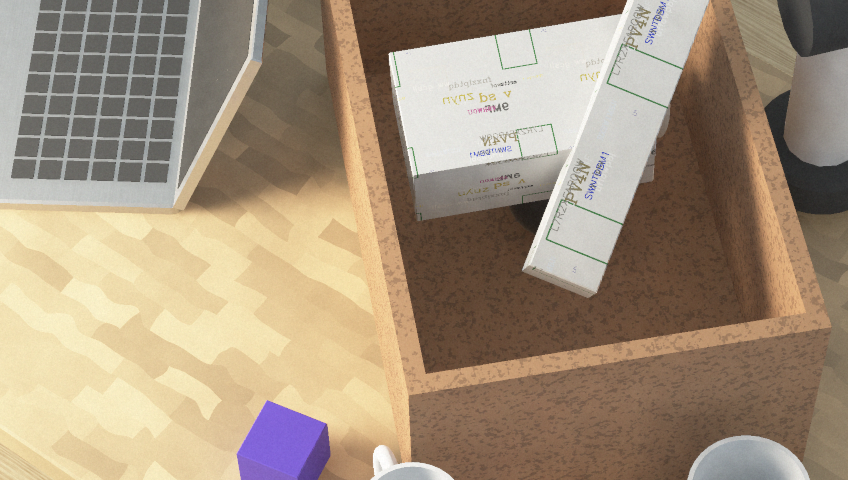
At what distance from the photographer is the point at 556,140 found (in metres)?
1.62

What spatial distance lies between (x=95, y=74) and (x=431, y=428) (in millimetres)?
452

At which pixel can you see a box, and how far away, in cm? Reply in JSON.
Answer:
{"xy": [496, 114], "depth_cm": 163.2}

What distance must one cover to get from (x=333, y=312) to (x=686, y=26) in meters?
0.32

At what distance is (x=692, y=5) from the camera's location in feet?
5.32

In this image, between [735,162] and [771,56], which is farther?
[771,56]

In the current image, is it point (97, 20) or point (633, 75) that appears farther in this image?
point (97, 20)

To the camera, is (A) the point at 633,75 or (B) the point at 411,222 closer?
(A) the point at 633,75

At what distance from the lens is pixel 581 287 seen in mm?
1599

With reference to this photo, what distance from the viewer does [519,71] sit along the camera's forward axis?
164.7 cm

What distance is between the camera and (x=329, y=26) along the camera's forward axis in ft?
5.71

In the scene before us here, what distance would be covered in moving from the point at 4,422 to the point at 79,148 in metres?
0.22

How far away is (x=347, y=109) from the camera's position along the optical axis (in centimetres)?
168.1

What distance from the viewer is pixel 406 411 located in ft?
5.12

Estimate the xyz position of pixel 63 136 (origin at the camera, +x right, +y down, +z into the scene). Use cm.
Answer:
(-25.8, -7.4, 182.5)

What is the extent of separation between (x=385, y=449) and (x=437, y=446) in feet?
0.11

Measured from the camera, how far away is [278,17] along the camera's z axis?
189.7 centimetres

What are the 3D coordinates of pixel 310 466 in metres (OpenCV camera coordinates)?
(-0.074, 0.147, 1.652)
